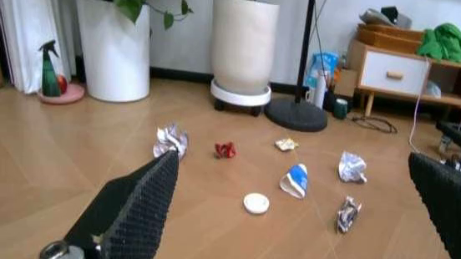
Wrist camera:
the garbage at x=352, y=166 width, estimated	0.12 m
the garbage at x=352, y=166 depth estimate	1.22 m
